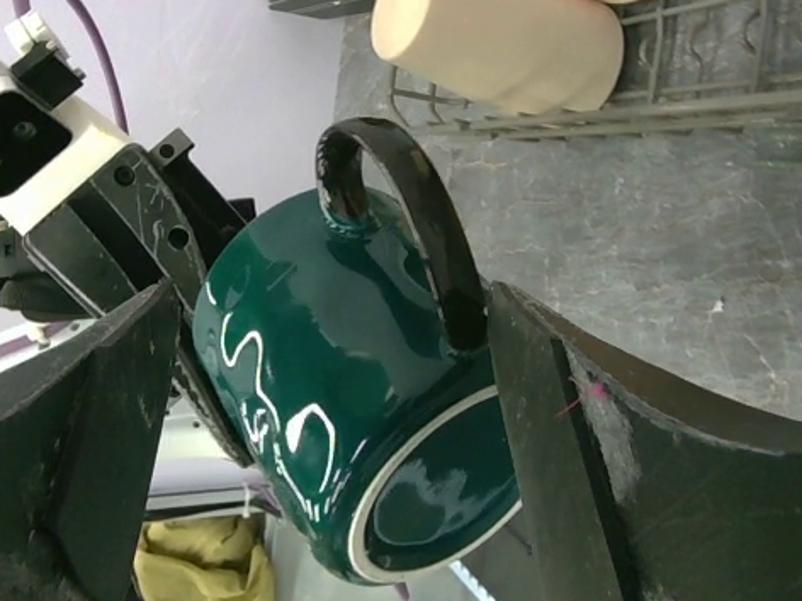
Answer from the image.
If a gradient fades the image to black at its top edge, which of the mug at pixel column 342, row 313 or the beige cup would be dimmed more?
the beige cup
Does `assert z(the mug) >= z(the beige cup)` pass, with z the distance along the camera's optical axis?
no
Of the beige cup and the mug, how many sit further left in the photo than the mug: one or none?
none
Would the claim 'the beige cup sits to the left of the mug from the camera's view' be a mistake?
yes
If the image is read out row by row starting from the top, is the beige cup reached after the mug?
no
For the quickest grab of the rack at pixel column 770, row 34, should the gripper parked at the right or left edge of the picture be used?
right
